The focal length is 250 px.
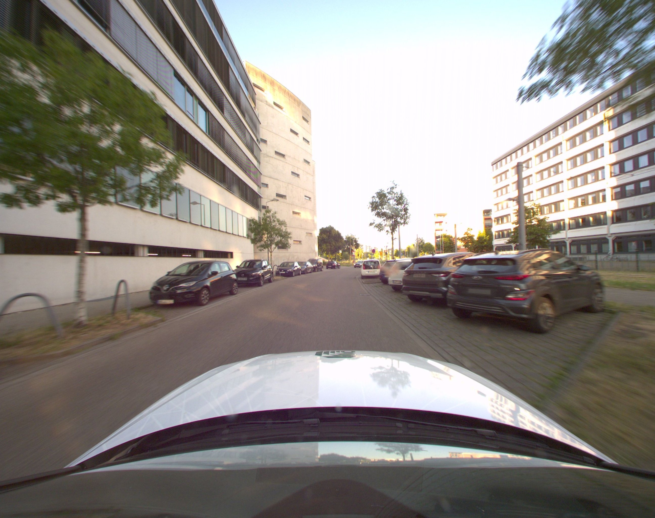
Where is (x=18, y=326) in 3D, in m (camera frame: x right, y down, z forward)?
(-5.68, 1.22, 4.44)

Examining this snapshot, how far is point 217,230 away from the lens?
66.7 feet

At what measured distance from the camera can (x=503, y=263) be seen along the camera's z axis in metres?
5.06

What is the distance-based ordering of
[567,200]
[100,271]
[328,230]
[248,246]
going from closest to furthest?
[100,271], [248,246], [567,200], [328,230]

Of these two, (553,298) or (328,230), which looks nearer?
(553,298)

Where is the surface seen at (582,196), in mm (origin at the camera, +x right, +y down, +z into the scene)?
(38651, -9225, 37779)

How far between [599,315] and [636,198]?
41.8 metres

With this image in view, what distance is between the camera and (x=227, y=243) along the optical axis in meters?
22.2

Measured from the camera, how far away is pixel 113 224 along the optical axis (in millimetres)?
10626

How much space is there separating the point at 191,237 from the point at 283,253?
67.7 feet

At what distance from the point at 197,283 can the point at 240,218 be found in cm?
1803

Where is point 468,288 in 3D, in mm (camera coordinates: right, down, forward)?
(2935, 656, 5281)

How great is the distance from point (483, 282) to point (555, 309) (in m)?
1.53

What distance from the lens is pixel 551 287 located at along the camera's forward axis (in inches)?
190

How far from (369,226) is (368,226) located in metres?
0.08

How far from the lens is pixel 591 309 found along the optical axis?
578 centimetres

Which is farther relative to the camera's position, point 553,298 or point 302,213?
point 302,213

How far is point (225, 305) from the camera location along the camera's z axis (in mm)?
8789

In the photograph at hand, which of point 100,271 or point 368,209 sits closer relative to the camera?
point 100,271

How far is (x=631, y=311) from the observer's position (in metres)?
5.41

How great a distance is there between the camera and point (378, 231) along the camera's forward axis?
17931 mm

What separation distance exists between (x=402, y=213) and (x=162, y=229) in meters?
15.0

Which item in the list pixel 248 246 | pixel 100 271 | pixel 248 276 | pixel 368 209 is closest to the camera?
pixel 100 271
